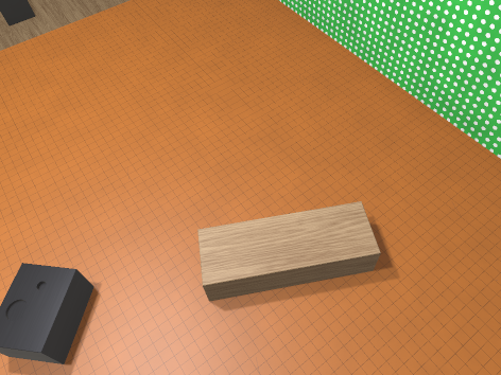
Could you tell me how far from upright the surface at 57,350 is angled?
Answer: 0 deg
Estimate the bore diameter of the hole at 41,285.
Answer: 1.2 centimeters
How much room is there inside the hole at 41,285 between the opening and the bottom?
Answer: 0.6 centimeters
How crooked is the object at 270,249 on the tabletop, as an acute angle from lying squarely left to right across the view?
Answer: 9 deg
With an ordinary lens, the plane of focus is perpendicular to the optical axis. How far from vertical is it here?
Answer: 56 deg
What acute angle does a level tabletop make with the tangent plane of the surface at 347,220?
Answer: 0 deg
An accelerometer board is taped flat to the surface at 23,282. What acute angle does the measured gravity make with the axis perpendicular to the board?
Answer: 0 deg
